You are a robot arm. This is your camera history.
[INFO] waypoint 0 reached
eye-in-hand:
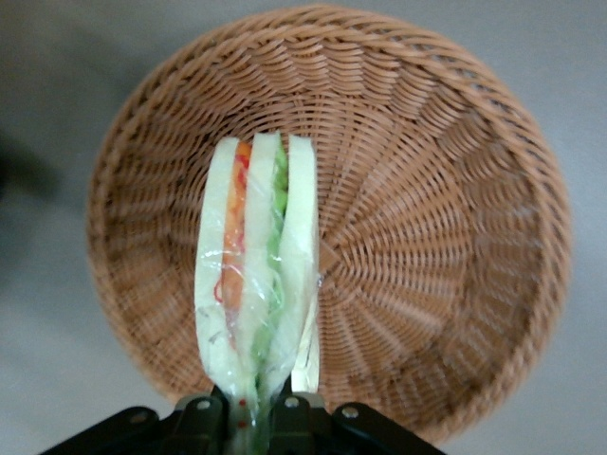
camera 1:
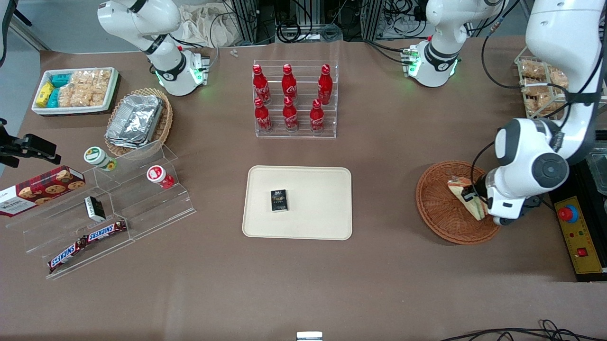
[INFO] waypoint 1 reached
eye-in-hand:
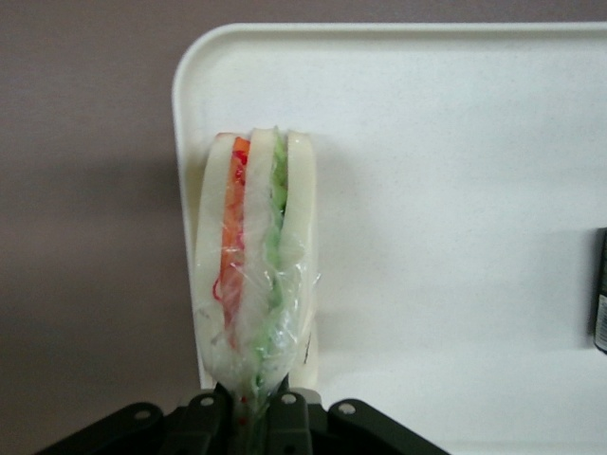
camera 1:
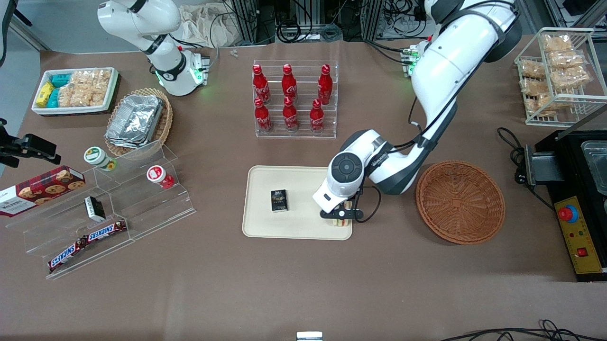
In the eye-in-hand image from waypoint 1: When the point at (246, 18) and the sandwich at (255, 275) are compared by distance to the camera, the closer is the sandwich at (255, 275).
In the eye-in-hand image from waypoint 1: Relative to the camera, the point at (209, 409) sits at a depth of 11.0 centimeters.
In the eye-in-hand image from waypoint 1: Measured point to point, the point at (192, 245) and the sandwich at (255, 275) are 9.3 centimeters apart.
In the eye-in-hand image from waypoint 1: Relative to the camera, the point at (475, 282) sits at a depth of 21.3 centimeters.
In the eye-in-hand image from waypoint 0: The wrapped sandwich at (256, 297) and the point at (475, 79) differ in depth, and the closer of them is the wrapped sandwich at (256, 297).
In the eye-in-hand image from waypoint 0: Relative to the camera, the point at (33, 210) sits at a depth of 29.6 centimeters.
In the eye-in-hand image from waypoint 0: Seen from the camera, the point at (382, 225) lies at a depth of 25.7 centimeters.
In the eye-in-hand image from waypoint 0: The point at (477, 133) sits 20.6 centimeters from the camera.
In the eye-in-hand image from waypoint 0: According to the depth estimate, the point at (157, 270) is 26.3 centimeters from the camera.
